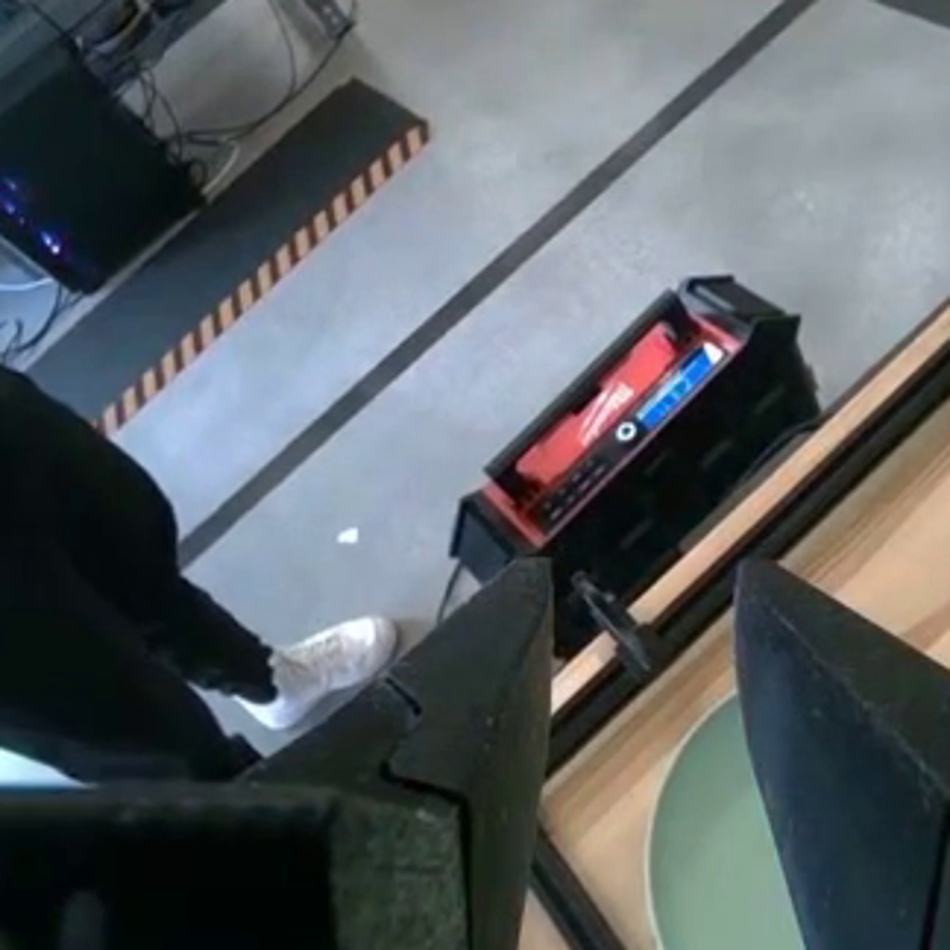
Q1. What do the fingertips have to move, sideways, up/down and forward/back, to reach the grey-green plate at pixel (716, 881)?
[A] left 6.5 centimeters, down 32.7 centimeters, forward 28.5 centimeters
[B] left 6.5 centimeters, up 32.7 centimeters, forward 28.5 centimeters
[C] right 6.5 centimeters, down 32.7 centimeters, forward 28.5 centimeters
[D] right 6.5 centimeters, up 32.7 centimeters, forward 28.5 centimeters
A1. C

